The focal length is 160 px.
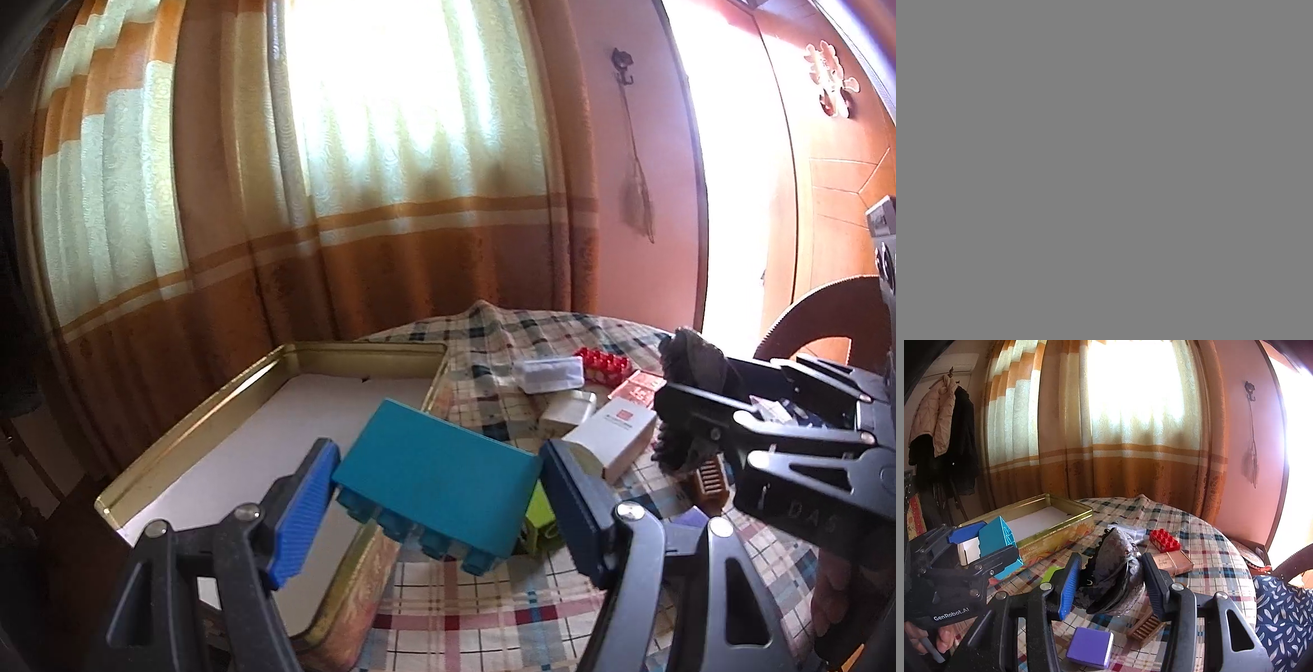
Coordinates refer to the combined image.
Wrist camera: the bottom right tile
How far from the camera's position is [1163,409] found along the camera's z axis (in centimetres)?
53.4

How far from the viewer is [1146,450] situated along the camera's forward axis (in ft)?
2.138

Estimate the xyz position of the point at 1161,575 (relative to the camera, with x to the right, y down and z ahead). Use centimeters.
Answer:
(3.1, 3.6, 8.8)

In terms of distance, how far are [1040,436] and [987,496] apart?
3.710 ft

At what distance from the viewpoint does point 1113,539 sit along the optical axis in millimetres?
111

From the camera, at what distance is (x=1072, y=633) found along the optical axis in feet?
0.436

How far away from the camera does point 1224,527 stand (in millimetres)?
698

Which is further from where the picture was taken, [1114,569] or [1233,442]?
[1233,442]

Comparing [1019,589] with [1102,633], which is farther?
[1019,589]

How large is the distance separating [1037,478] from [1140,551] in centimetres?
88.9

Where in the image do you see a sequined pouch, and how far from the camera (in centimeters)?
(1114, 569), 10.0 centimeters

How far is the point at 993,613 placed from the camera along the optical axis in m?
0.049

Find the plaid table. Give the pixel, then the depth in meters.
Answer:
(1206, 534), 0.292 meters

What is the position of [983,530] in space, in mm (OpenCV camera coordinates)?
(-154, 18, 143)

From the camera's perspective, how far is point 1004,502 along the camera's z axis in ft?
3.996

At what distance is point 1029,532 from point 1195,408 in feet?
2.379

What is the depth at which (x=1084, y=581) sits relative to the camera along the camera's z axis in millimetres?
109

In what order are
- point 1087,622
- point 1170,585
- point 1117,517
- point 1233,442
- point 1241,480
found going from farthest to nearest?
point 1241,480 → point 1233,442 → point 1117,517 → point 1087,622 → point 1170,585

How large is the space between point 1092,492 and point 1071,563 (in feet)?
2.409
